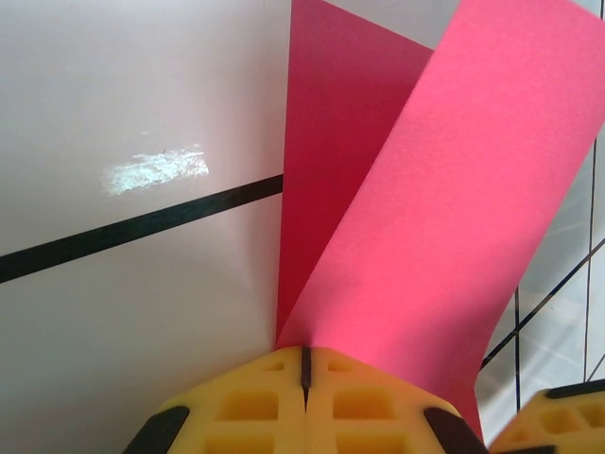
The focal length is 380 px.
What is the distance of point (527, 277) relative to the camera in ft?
0.58

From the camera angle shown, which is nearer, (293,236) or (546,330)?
(293,236)

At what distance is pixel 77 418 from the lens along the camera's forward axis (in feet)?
0.22

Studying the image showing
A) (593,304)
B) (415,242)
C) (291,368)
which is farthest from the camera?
(593,304)

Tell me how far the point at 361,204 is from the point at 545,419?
4.35 inches

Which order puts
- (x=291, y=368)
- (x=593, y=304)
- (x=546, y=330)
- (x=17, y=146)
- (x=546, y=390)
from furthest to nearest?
(x=593, y=304)
(x=546, y=330)
(x=546, y=390)
(x=291, y=368)
(x=17, y=146)

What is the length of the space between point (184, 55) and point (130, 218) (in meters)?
0.03

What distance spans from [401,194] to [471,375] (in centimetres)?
8.6

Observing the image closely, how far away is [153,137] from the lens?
0.222 ft

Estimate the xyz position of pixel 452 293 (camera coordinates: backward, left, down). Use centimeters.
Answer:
(-11.3, -4.6, 2.0)

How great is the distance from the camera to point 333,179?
94 mm

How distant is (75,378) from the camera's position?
2.55 inches

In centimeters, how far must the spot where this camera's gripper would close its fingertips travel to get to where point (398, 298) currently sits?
3.1

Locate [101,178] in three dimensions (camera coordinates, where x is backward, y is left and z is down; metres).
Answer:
(-0.064, 0.034, -0.009)

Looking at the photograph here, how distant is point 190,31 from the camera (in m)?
0.07

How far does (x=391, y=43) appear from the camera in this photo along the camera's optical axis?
0.328 feet

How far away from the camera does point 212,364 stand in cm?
8.1

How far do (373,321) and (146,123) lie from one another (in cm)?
7.3

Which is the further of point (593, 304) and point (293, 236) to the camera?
point (593, 304)

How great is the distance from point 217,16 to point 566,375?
279 mm

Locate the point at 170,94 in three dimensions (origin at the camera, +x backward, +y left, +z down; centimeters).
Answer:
(-6.9, 2.4, -2.5)

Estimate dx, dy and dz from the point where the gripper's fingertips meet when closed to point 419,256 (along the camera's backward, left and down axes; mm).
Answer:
(-8, -31, -27)

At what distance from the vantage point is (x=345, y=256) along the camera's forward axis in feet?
0.30

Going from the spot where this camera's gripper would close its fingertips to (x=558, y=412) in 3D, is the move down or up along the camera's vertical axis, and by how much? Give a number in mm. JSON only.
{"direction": "down", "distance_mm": 31}

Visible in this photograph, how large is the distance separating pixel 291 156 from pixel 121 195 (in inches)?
1.48

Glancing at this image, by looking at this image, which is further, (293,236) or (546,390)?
(546,390)

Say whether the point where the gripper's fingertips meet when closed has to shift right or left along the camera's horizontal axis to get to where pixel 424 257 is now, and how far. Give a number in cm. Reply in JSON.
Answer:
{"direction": "right", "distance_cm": 3.3}
